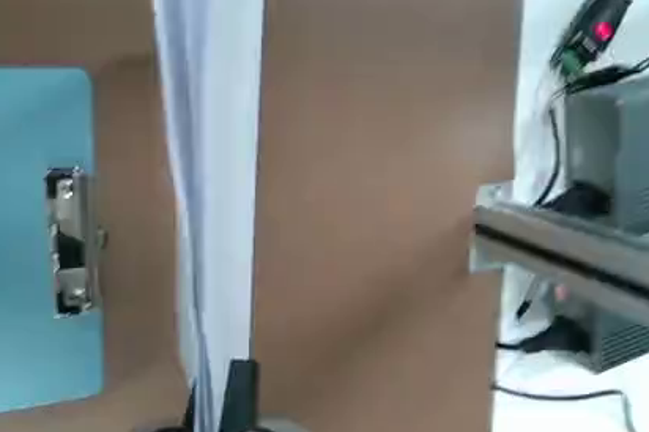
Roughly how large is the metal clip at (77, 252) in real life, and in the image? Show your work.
Real size ≈ 9.6 cm
Edges: (70, 169), (83, 312)
Size in pixels = √((83 - 70)² + (312 - 169)²) = 144 px
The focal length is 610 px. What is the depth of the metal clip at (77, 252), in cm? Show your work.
Distance = focal length × real size / size in pixels = 610 × 9.6 / 144 = 40.7 cm
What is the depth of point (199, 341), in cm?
12.3
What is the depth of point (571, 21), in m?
0.511
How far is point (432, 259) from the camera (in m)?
0.507
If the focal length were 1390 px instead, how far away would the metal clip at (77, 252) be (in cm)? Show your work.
Distance = focal length × real size / size in pixels = 1390 × 9.6 / 144 = 92.7 cm
